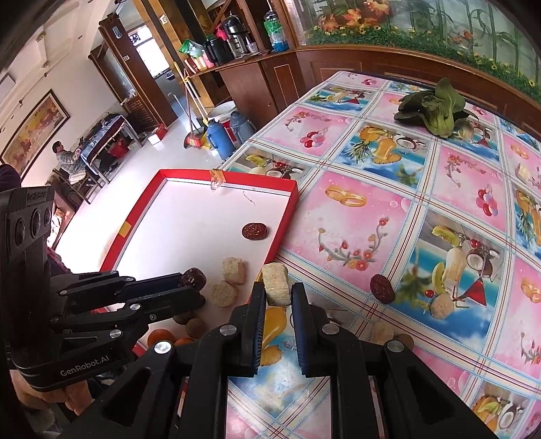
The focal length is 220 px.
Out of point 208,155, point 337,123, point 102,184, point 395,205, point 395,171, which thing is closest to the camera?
point 395,205

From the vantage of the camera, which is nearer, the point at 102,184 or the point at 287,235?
the point at 287,235

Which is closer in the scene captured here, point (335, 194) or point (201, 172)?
point (335, 194)

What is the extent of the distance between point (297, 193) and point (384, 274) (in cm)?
13.7

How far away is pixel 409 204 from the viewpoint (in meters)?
0.217

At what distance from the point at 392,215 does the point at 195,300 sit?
218mm

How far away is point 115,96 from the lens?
3049mm

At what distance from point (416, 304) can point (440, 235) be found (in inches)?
3.36

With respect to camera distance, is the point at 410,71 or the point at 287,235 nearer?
the point at 287,235

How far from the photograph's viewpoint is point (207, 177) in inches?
12.45

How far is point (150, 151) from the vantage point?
2.731 m

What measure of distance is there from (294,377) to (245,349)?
0.131m

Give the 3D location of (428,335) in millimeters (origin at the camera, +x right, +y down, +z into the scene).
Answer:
(144, 103, 134)

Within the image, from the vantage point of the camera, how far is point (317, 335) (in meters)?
0.075

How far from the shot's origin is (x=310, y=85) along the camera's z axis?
1.249 metres

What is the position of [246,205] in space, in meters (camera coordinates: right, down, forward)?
(-0.032, -0.019, 0.283)

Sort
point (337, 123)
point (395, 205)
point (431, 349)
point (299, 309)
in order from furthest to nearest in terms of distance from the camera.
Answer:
point (337, 123)
point (395, 205)
point (431, 349)
point (299, 309)

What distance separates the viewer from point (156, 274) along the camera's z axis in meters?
0.258

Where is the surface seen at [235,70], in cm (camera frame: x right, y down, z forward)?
(-25.7, -106.2, 124.7)

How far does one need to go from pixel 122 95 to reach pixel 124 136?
94.9 cm

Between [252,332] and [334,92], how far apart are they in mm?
516

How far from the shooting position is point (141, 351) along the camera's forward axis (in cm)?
18.5

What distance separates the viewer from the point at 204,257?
252 mm
